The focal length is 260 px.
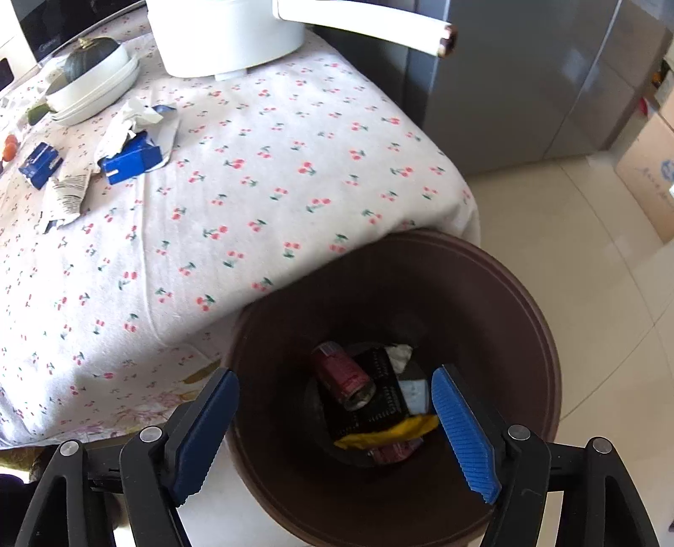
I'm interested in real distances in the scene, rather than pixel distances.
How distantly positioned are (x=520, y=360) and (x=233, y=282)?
9.43 inches

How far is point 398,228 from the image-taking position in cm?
21.0

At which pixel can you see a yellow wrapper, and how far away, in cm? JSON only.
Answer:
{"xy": [392, 429], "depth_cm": 31.8}

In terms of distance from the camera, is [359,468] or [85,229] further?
[359,468]

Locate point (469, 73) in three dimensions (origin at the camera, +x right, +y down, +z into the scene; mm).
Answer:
(193, -300, 322)

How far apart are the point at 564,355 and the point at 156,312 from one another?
0.621m

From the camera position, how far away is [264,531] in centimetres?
36.6

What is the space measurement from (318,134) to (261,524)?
0.582 metres

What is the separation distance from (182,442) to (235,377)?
4.2cm

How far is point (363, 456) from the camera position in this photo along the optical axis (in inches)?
12.48

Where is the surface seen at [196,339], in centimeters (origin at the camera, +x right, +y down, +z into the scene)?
(-10.2, 4.3, 19.5)

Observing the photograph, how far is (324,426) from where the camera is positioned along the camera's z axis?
0.341m

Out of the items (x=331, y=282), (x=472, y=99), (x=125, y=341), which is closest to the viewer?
(x=125, y=341)

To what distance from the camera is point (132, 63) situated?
11.37 inches

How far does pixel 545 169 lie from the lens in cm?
61.1

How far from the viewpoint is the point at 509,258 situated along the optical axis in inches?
19.64

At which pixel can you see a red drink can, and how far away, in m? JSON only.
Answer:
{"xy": [343, 373], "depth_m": 0.338}

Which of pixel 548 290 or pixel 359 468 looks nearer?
pixel 359 468

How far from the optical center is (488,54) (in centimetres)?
30.0

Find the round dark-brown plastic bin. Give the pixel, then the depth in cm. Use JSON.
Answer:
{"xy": [526, 302], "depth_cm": 20.4}
